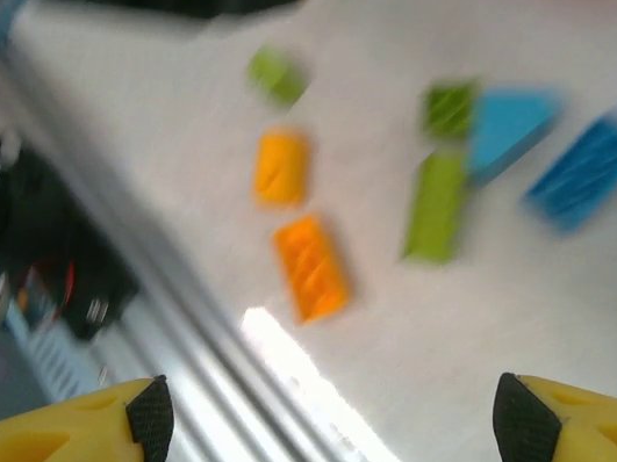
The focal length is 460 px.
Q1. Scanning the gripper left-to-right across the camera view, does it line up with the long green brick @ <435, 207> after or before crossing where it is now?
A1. After.

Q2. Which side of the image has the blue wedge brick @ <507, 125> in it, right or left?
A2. Right.

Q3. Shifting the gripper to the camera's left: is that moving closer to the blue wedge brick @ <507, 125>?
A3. No.

